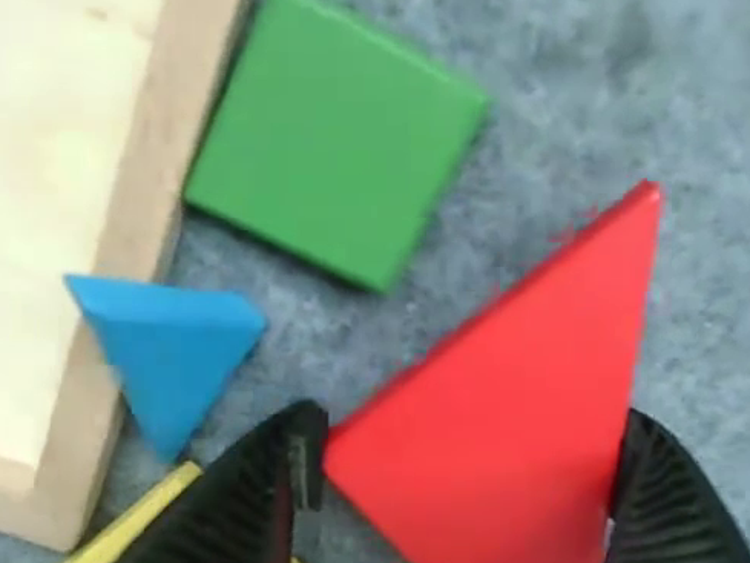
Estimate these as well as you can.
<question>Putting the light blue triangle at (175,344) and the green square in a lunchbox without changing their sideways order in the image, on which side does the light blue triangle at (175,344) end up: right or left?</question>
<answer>Left.</answer>
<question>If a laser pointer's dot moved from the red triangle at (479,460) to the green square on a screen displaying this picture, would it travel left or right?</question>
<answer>Left.</answer>
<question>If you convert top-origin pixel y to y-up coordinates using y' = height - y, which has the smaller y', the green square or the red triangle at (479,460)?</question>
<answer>The red triangle.</answer>
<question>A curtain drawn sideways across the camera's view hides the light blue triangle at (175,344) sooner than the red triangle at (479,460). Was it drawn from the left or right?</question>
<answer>Left.</answer>
